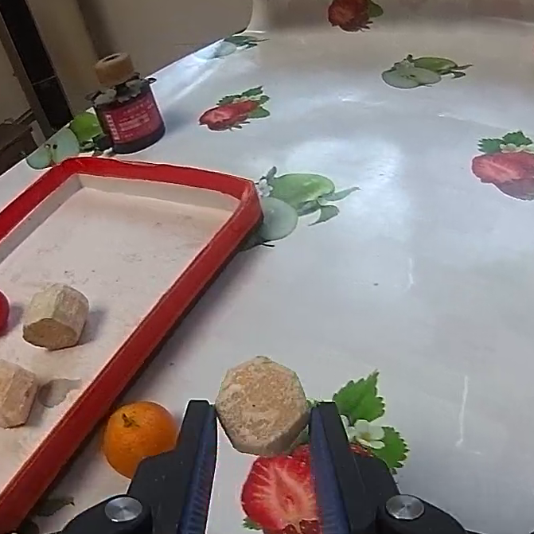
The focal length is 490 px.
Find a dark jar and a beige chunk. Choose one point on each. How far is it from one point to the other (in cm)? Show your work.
Dark jar: pixel (124, 103), depth ≈ 40.9 cm
Beige chunk: pixel (261, 404), depth ≈ 12.0 cm
Offset across the image ≈ 23.2 cm
Depth offset = 40.9 − 12.0 = 28.9 cm
Total distance = √(offset across the image² + depth offset²) = √(23.2² + 28.9²) = 37.1 cm
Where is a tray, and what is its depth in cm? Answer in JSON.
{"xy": [142, 235], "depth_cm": 33.6}
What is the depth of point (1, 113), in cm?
195.4
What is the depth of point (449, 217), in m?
0.285
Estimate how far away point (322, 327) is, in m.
0.249
